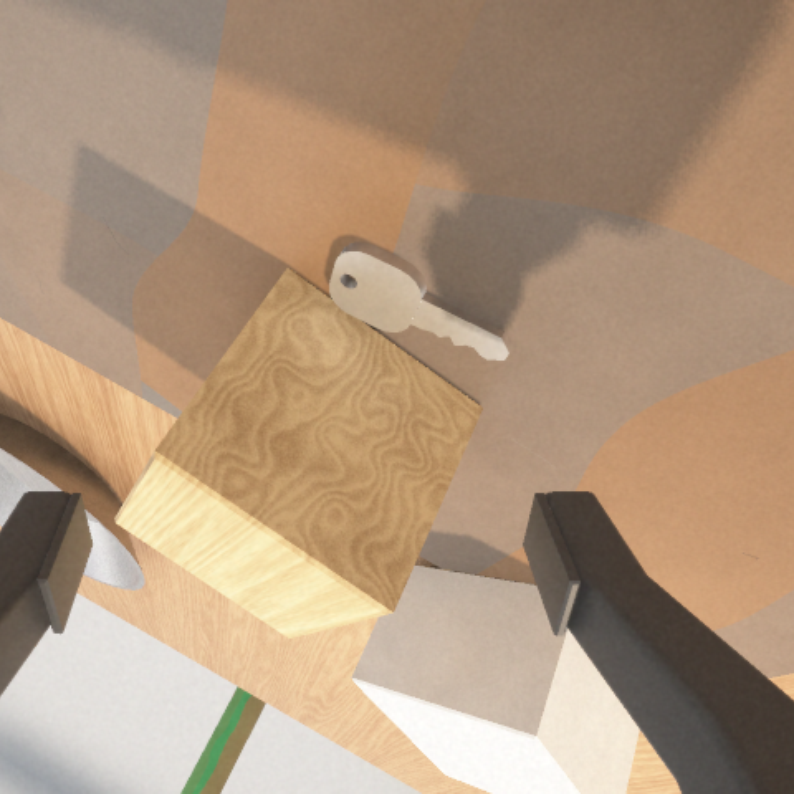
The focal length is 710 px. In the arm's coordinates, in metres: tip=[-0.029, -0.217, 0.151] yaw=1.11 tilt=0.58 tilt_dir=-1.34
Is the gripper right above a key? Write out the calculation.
Key: at (406, 300)
Going straight down, the gripper lands at: (415, 320)
Error right in the image ≈ -0.003 m
Error up in the image ≈ 0.006 m
Image right, in the arm's axes = (cos(yaw), sin(yaw)) = (cos(1.11), sin(1.11)) = (0.445, 0.896)
Image up, in the arm's axes = (-sin(yaw), cos(yaw)) = (-0.896, 0.445)
Move = error right × image right + error up × image up = -0.003 × (0.445, 0.896) + 0.006 × (-0.896, 0.445) = (-0.007, 0.000) m
Goal = tip + move = (-0.029, -0.217) + (-0.007, 0.000) = (-0.036, -0.217) m
Length of the move = √((-0.007)² + 0.000²) = 0.007 m
Lined up (within 0.02 m)? 0.007 < 0.02, so yes
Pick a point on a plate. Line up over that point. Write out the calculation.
Plate: at (9, 478)
Going straight down, the gripper lands at: (415, 320)
Error right in the image ≈ -0.218 m
Error up in the image ≈ -0.244 m
Image right, in the arm's axes = (cos(yaw), sin(yaw)) = (cos(1.11), sin(1.11)) = (0.445, 0.896)
Image up, in the arm's axes = (-sin(yaw), cos(yaw)) = (-0.896, 0.445)
Move = error right × image right + error up × image up = -0.218 × (0.445, 0.896) + (-0.244) × (-0.896, 0.445) = (0.122, -0.304) m
Goal = tip + move = (-0.029, -0.217) + (0.122, -0.304) = (0.093, -0.521) m
Length of the move = √(0.122² + (-0.304)²) = 0.328 m
Lined up before moving (within 0.02 m)? 0.328 ≥ 0.02, so no
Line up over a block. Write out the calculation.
Block: at (305, 467)
Going straight down, the gripper lands at: (415, 320)
Error right in the image ≈ -0.008 m
Error up in the image ≈ -0.009 m
Image right, in the arm's axes = (cos(yaw), sin(yaw)) = (cos(1.11), sin(1.11)) = (0.445, 0.896)
Image up, in the arm's axes = (-sin(yaw), cos(yaw)) = (-0.896, 0.445)
Move = error right × image right + error up × image up = -0.008 × (0.445, 0.896) + (-0.009) × (-0.896, 0.445) = (0.005, -0.011) m
Goal = tip + move = (-0.029, -0.217) + (0.005, -0.011) = (-0.024, -0.228) m
Length of the move = √(0.005² + (-0.011)²) = 0.012 m
Lined up before moving (within 0.02 m)? 0.012 < 0.02, so yes
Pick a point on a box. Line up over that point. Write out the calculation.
Box: at (495, 688)
Going straight down, the gripper lands at: (415, 320)
Error right in the image ≈ 0.049 m
Error up in the image ≈ -0.097 m
Image right, in the arm's axes = (cos(yaw), sin(yaw)) = (cos(1.11), sin(1.11)) = (0.445, 0.896)
Image up, in the arm's axes = (-sin(yaw), cos(yaw)) = (-0.896, 0.445)
Move = error right × image right + error up × image up = 0.049 × (0.445, 0.896) + (-0.097) × (-0.896, 0.445) = (0.109, 0.001) m
Goal = tip + move = (-0.029, -0.217) + (0.109, 0.001) = (0.080, -0.216) m
Length of the move = √(0.109² + 0.001²) = 0.109 m
Lined up before moving (within 0.02 m)? 0.109 ≥ 0.02, so no
